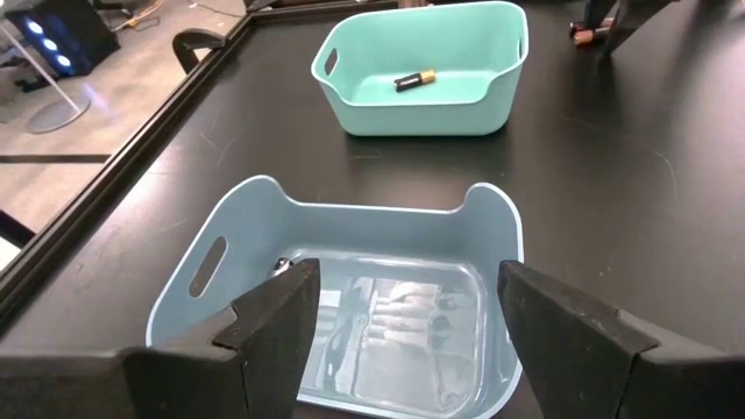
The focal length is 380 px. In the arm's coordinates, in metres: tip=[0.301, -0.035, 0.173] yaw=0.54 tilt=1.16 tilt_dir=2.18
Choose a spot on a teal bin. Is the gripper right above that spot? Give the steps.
Teal bin: at (425, 70)
Where the gripper would land: below the picture
Offset right in the picture ~ 0.034 m
Offset up in the picture ~ 0.425 m
Picture right, in the arm's axes = (cos(yaw), sin(yaw)) = (cos(0.54), sin(0.54)) = (0.858, 0.514)
Picture up, in the arm's axes = (-sin(yaw), cos(yaw)) = (-0.514, 0.858)
Move = offset right * picture right + offset up * picture up = 0.034 * (0.858, 0.514) + 0.425 * (-0.514, 0.858) = (-0.189, 0.382) m
Goal = tip + move = (0.301, -0.035) + (-0.189, 0.382) = (0.112, 0.347) m
Distance to move = sqrt((-0.189)**2 + 0.382**2) = 0.426 m
Lined up (within 0.02 m)? 0.426 >= 0.02, so no
